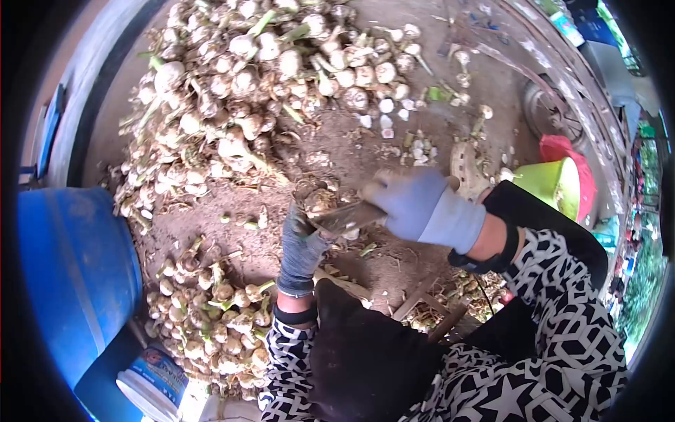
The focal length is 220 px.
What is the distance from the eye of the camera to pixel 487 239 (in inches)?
8.23

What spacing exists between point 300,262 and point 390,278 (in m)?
0.396

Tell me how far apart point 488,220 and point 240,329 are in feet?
1.898

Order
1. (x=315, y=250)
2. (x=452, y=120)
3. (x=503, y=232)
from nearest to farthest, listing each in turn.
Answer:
(x=503, y=232) → (x=315, y=250) → (x=452, y=120)

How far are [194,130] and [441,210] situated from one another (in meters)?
0.440

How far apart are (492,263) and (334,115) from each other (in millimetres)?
493

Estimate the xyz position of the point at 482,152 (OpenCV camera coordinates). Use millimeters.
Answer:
(463, -189, 622)

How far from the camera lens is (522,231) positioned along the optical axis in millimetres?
202

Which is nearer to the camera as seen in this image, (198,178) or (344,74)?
(198,178)

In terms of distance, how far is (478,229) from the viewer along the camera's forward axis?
0.214 metres

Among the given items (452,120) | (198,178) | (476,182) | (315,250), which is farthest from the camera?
(452,120)

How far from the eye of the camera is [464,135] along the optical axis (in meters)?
0.601

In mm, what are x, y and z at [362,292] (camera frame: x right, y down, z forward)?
(39, 227, 551)

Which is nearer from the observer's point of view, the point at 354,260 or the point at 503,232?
the point at 503,232

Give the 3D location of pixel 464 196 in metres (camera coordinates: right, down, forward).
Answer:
(0.322, -0.031, 0.537)

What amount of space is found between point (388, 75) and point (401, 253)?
487 millimetres

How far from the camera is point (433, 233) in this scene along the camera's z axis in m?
0.232

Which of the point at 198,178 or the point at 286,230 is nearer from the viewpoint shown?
the point at 286,230

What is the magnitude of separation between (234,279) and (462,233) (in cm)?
56.6

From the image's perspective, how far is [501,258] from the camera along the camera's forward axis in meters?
0.207

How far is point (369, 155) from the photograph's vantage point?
0.557m

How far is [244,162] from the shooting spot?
1.476ft

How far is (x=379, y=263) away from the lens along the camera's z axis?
0.600 meters
